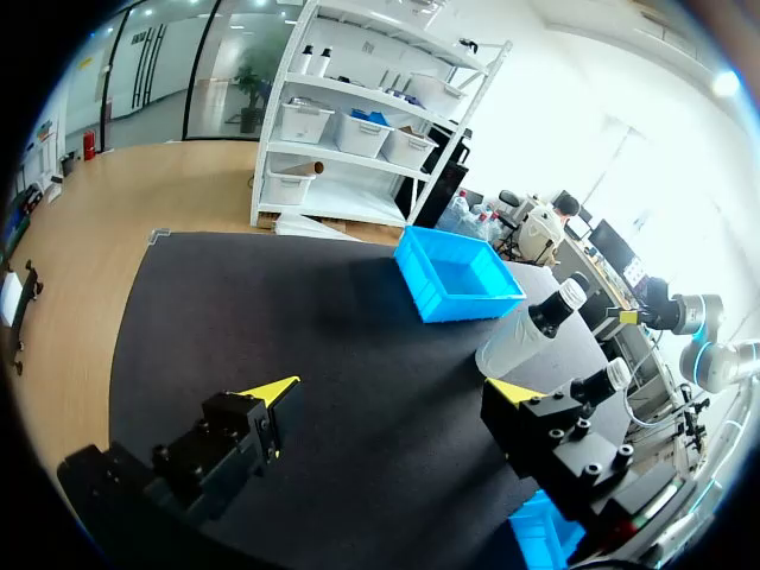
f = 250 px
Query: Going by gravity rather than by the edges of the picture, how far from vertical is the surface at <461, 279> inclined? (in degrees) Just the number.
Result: 88
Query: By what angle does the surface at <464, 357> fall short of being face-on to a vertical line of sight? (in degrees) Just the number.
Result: 0
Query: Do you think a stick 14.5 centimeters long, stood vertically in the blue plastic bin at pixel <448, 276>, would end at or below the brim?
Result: no
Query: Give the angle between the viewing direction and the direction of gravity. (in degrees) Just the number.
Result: 49
